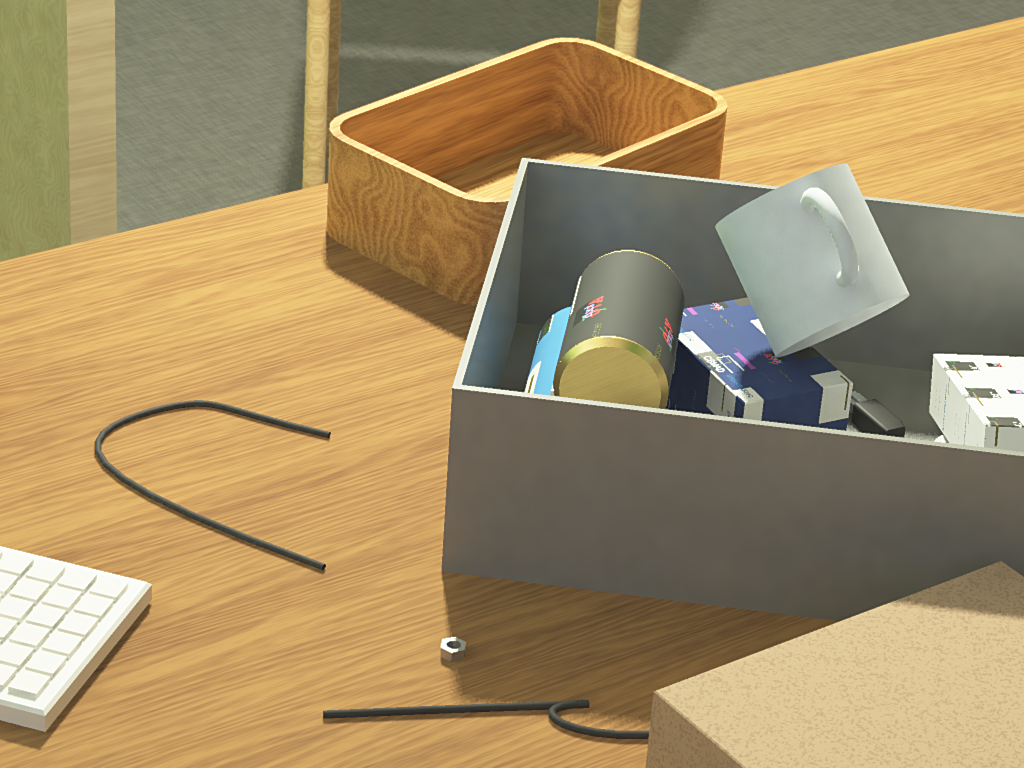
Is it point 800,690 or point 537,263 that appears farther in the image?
point 537,263

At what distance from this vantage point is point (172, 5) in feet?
14.390

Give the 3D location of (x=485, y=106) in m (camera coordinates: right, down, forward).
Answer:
(-0.019, -0.201, 2.032)

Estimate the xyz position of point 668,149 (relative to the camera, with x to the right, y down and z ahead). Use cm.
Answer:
(10.8, -16.2, 193.8)

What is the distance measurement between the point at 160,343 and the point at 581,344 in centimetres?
33.9

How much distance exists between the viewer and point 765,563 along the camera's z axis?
1.557 metres

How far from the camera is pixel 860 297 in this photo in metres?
1.618

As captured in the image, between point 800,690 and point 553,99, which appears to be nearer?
point 800,690

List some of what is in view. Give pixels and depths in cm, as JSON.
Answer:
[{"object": "bin", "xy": [488, 147], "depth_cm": 205.3}]

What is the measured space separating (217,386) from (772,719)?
0.507m

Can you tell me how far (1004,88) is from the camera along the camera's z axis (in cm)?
223.4

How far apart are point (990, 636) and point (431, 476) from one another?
0.373 meters

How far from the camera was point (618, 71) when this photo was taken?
2052 millimetres

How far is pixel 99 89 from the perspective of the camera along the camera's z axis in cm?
280.9

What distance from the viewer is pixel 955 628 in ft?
4.814

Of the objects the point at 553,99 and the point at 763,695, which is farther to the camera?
the point at 553,99

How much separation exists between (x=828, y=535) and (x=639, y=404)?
134 mm

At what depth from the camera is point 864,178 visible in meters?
2.073
